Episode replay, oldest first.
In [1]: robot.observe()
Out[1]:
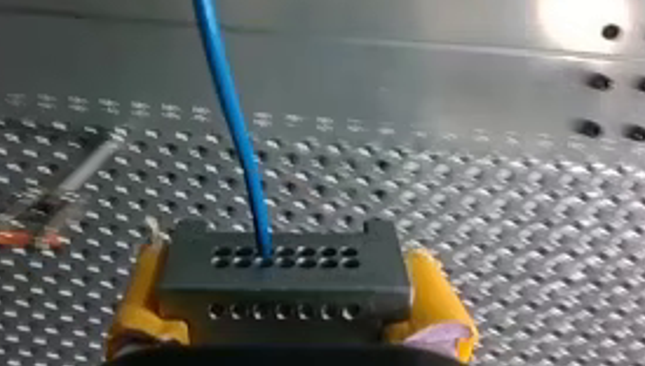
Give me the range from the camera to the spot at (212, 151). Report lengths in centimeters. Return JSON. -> {"estimate_cm": 45.7}
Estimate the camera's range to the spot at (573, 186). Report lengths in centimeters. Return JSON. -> {"estimate_cm": 47.1}
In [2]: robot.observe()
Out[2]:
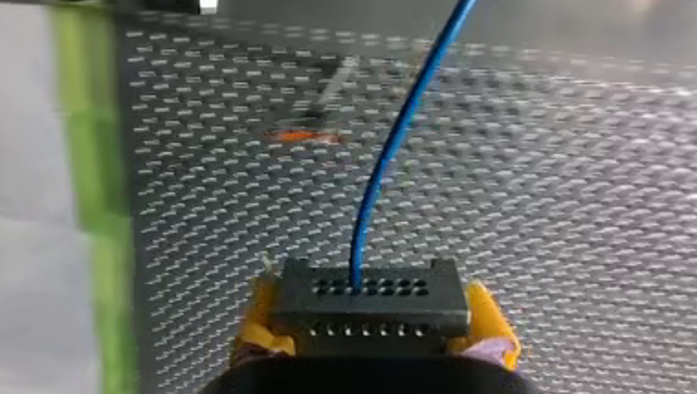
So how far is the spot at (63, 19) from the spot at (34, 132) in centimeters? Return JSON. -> {"estimate_cm": 11.2}
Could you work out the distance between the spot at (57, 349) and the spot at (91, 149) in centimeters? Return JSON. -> {"estimate_cm": 26.6}
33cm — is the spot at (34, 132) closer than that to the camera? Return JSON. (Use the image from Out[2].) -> {"estimate": false}
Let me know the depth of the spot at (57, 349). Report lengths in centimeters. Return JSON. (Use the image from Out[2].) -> {"estimate_cm": 63.1}
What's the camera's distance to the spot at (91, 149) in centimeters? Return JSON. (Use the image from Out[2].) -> {"estimate_cm": 50.9}
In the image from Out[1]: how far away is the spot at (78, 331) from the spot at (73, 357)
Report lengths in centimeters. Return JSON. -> {"estimate_cm": 2.1}
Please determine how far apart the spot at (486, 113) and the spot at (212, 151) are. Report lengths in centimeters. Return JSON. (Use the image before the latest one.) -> {"estimate_cm": 17.7}
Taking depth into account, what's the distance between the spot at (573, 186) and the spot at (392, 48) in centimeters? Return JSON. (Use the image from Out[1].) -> {"estimate_cm": 15.0}
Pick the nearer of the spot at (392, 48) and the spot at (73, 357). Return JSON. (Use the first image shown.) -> {"estimate": "spot at (392, 48)"}
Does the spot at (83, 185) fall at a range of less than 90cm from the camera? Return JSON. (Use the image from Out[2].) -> {"estimate": true}
